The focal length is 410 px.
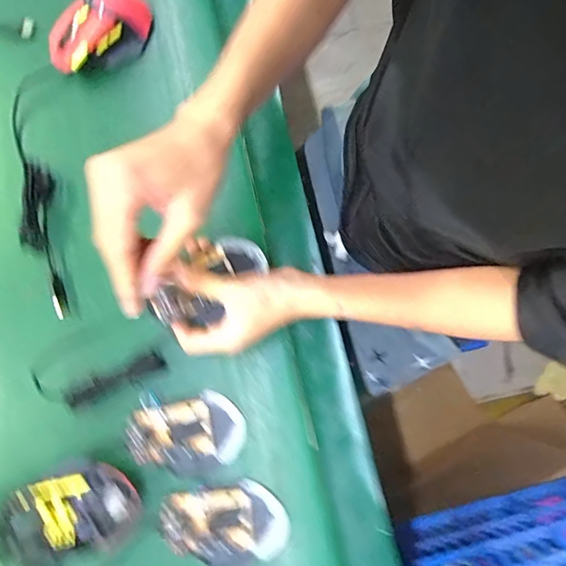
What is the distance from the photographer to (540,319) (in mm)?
339

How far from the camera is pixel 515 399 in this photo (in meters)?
1.073

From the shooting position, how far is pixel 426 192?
0.370 metres

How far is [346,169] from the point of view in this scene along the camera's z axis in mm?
475

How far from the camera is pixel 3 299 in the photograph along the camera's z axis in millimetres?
870

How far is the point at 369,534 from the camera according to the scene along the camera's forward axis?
1.227 feet

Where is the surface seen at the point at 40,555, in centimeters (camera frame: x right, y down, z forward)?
(-20.9, 23.4, 35.5)

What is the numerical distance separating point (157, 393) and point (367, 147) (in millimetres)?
327

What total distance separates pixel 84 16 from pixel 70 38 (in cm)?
2.9

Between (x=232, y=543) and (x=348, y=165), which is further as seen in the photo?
(x=348, y=165)

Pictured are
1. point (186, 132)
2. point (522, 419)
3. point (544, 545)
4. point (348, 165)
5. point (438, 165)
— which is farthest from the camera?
point (522, 419)

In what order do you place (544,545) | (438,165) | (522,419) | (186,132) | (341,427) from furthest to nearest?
(522,419), (544,545), (341,427), (438,165), (186,132)

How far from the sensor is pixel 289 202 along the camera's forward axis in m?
0.440

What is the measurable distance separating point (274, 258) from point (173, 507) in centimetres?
25.7

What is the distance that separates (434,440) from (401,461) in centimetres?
12.4

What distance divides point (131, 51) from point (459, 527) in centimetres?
79.3

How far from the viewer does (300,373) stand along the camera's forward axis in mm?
395

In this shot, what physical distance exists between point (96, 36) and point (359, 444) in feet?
1.651

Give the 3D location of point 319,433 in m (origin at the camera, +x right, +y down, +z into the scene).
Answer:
(0.035, 0.142, 0.387)

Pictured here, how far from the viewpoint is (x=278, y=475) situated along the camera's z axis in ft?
1.266

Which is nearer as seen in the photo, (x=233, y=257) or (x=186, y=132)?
(x=186, y=132)

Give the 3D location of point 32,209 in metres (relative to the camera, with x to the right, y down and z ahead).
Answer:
(-0.261, -0.077, 0.428)

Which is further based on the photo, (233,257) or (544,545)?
(544,545)
